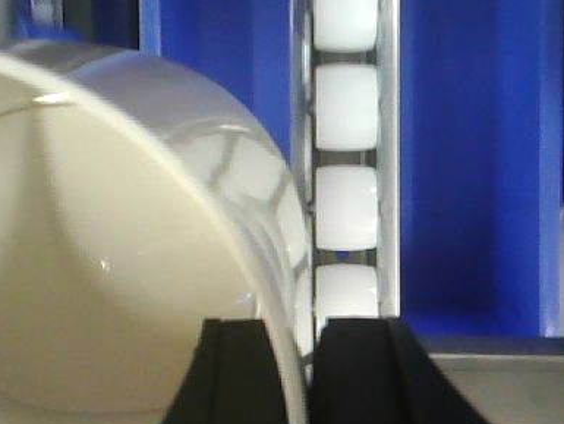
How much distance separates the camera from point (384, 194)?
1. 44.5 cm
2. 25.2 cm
2. 25.2 cm
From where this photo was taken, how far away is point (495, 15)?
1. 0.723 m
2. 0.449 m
1. 0.723 m
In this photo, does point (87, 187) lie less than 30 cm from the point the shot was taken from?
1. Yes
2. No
1. Yes
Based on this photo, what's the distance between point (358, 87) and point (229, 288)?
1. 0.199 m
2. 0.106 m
2. 0.106 m
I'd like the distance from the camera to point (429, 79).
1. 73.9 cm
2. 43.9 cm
1. 73.9 cm
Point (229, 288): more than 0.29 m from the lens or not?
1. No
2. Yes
1. No
